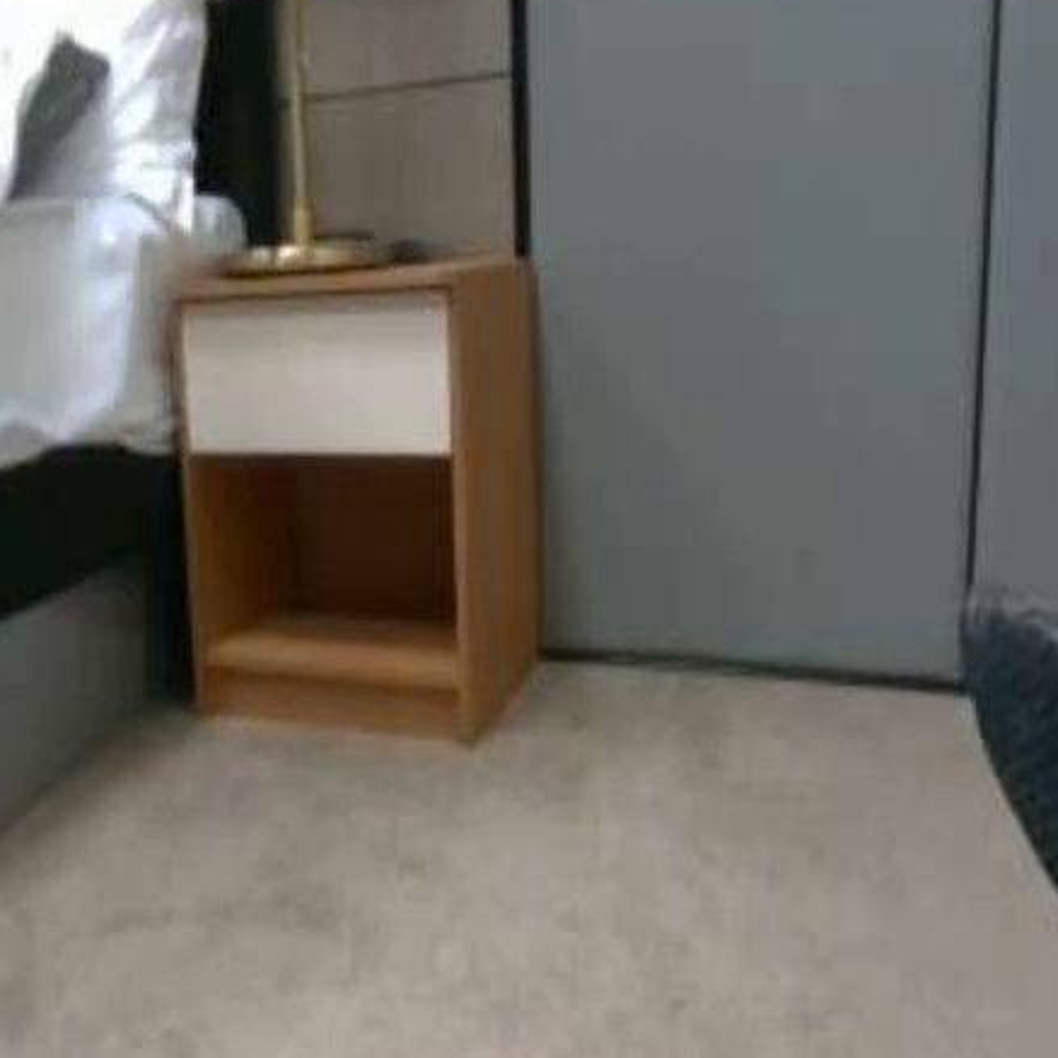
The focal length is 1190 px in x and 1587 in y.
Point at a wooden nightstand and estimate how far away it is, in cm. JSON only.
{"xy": [353, 404], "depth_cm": 138.7}
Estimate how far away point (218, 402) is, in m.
1.455
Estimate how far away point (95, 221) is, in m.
1.355
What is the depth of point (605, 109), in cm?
149.8
